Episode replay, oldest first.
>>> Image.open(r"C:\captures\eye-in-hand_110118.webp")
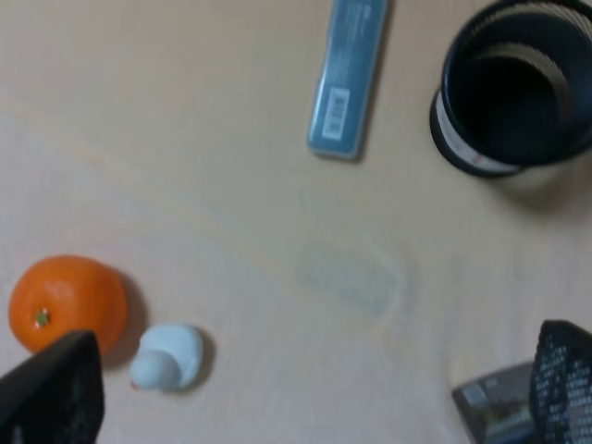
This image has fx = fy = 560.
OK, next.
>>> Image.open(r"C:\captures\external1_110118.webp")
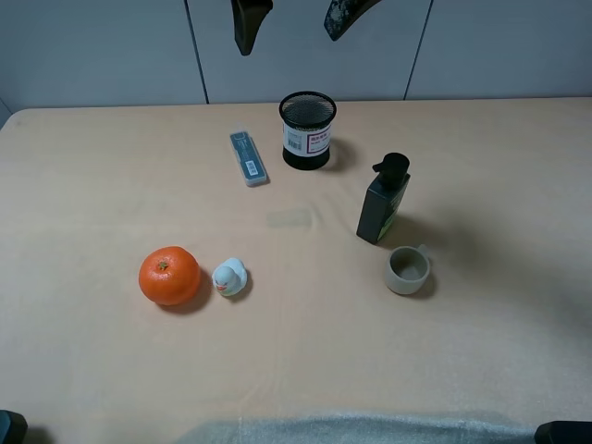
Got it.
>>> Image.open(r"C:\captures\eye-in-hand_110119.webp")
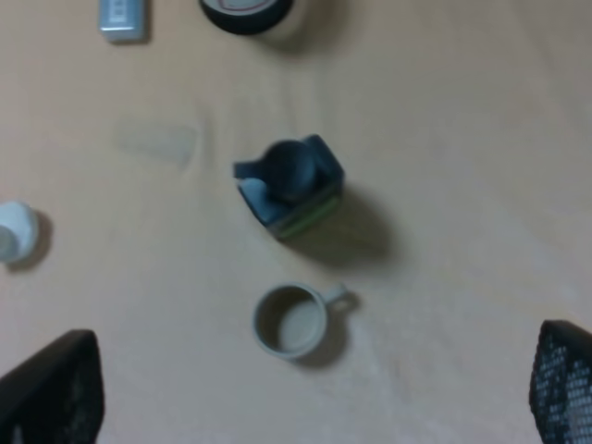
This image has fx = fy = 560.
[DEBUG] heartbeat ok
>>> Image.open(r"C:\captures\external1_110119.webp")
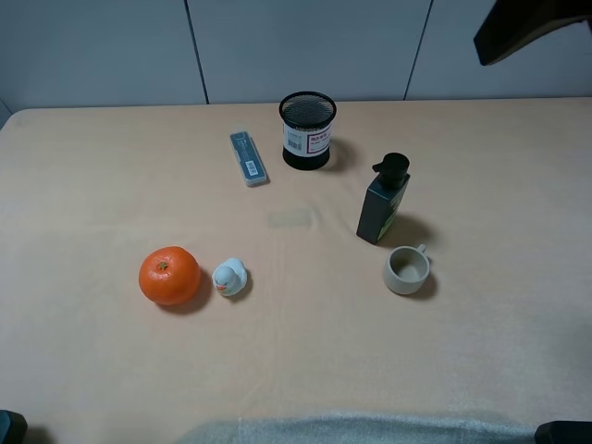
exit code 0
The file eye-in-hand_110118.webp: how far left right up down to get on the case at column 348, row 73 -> right: 3.8 cm and up: 2.2 cm
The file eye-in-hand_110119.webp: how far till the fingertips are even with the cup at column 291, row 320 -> 27.1 cm
